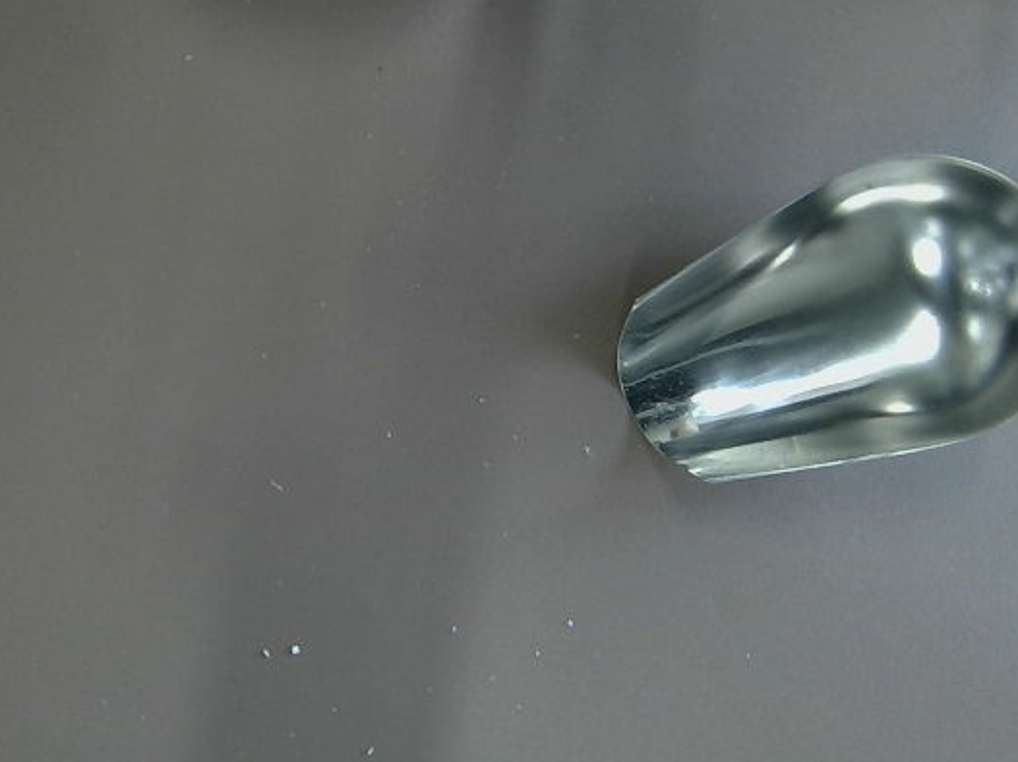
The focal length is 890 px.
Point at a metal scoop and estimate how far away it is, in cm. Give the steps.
Pixel: (887, 318)
Edge pixels: (824, 185), (873, 457)
Size in pixels = sqrt((873 - 824)**2 + (457 - 185)**2) = 276 px
True size ~ 9.6 cm
Distance = focal length * true size / size in pixels = 890 * 9.6 / 276 = 31.0 cm
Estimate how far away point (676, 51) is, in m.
0.351
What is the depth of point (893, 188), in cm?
30.1
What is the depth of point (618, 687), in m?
0.325
